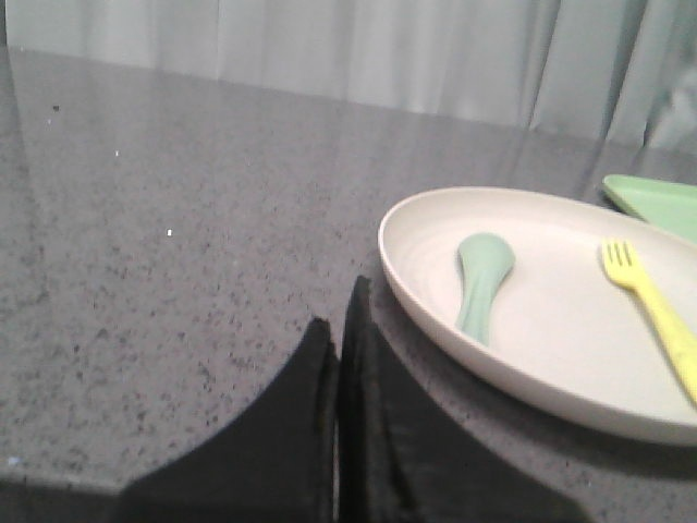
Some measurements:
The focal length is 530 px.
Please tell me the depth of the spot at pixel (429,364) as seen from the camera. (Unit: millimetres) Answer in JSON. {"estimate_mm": 248}
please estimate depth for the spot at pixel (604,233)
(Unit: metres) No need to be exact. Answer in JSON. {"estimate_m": 0.37}
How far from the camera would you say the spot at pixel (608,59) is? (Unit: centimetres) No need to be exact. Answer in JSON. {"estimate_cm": 71}
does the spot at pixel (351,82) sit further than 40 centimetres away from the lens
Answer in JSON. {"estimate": true}
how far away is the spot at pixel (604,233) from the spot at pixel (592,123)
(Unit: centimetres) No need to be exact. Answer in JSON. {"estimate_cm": 43}
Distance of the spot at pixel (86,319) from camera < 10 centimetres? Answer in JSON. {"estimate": false}
